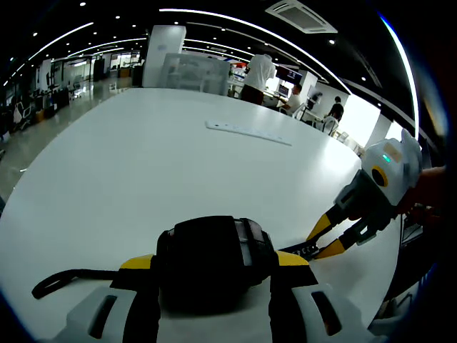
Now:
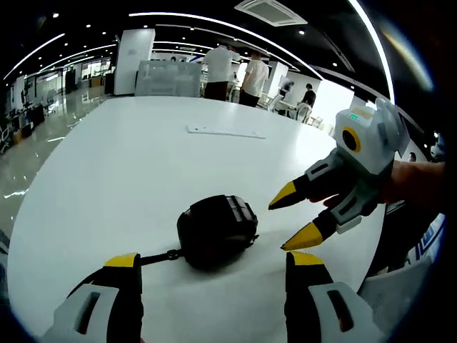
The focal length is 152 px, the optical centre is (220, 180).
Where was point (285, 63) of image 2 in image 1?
[314, 74]
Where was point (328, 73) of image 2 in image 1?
[357, 88]
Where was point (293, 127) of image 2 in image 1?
[319, 139]
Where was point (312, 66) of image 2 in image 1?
[341, 79]
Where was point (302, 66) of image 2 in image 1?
[331, 77]
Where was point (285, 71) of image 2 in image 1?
[314, 82]
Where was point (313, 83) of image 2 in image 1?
[342, 97]
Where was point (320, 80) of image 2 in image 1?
[349, 94]
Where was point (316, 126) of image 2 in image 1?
[342, 141]
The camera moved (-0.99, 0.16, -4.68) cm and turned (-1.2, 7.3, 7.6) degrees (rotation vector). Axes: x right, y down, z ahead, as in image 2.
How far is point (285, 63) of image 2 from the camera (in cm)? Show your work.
Same point in image 1: (314, 74)
Lens distortion: too large to triangulate
Estimated depth ≈ 439.5 cm
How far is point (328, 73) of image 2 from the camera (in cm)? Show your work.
Same point in image 1: (357, 88)
Lens distortion: too large to triangulate
Estimated depth ≈ 349.0 cm
